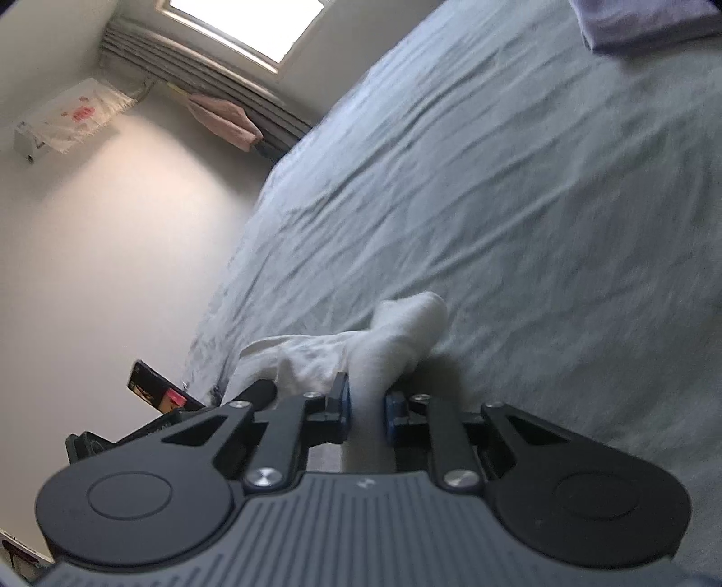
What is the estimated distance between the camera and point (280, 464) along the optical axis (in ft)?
0.204

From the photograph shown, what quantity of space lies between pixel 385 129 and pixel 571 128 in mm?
391

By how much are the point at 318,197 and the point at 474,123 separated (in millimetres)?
381

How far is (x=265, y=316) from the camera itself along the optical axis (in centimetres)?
50.8

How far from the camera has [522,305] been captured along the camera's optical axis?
0.154m

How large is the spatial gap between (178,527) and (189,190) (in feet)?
8.210

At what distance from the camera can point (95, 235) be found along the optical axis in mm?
1487

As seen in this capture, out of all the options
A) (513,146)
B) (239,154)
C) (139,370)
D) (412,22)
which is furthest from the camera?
(239,154)

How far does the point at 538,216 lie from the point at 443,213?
93mm

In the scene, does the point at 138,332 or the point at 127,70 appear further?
the point at 127,70

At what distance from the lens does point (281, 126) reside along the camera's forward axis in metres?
2.369

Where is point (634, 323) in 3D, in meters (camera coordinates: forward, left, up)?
(0.101, -0.107, -0.010)

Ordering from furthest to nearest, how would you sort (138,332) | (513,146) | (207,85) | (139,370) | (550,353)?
(207,85) → (138,332) → (139,370) → (513,146) → (550,353)

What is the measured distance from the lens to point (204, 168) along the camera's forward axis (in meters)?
2.228

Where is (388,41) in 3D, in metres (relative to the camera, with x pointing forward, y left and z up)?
(1.863, -0.173, 1.827)

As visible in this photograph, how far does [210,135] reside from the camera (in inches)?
93.33

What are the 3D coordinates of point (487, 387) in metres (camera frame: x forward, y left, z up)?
(0.147, -0.058, -0.042)

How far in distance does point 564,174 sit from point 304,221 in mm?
502

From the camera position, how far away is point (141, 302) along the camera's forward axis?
5.155 ft

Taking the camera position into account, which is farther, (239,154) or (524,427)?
(239,154)

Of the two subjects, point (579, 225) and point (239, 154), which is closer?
point (579, 225)

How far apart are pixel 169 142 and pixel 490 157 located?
2.683 m

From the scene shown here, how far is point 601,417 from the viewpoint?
0.311ft
